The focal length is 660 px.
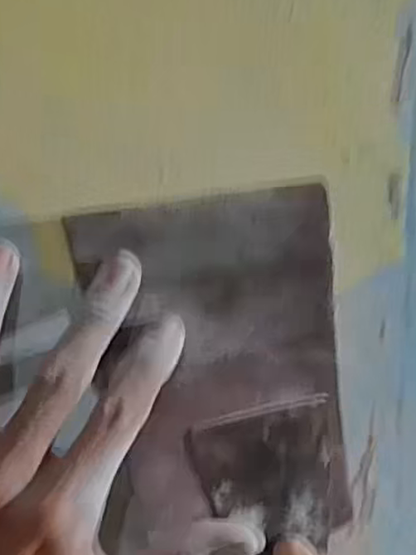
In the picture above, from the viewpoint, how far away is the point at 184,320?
269mm

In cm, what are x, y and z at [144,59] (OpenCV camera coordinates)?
(-2.2, -7.6, 24.7)

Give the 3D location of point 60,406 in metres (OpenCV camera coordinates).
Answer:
(-0.054, 0.047, 0.236)

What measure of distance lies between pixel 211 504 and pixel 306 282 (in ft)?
0.36

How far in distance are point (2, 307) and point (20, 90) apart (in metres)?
0.08

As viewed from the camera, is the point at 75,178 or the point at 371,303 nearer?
the point at 75,178

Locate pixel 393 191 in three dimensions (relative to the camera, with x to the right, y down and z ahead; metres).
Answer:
(0.074, -0.033, 0.271)

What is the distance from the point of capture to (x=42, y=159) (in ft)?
0.83

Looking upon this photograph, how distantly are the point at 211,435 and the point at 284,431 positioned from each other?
0.03 metres

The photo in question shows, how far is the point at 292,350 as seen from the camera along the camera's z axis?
28.0 cm

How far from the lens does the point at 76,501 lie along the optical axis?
0.23 m

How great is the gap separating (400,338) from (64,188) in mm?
154

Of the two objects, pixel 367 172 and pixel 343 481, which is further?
pixel 343 481

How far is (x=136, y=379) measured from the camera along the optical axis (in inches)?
9.70

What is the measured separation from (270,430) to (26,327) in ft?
0.37

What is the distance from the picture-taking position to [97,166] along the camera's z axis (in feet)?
0.83

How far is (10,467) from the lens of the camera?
22.9 centimetres

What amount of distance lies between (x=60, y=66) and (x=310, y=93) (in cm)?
9.1

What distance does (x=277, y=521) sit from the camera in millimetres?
294

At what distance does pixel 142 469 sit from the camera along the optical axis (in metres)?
0.29
